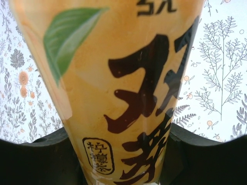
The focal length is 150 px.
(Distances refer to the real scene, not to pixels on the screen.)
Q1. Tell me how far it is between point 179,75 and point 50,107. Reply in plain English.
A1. Roughly 41.3cm.

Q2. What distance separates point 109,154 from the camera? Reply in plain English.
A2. 6.9cm.

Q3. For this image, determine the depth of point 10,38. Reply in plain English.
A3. It's about 44.1cm away.

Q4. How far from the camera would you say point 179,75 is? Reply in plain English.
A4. Roughly 5.8cm from the viewpoint.

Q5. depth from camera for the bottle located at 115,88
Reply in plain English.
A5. About 5.1cm from the camera.

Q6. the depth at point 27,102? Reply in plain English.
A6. I'd estimate 44.1cm.

